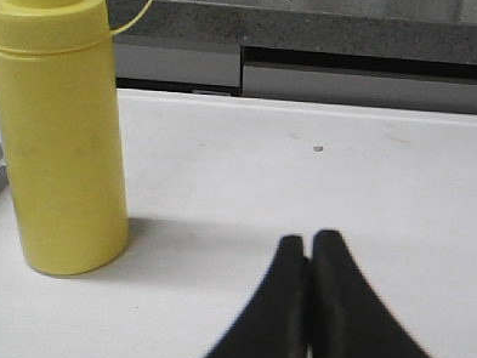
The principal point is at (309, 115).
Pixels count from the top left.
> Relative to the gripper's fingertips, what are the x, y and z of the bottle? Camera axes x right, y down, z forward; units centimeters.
(-13.0, -6.9, 17.7)
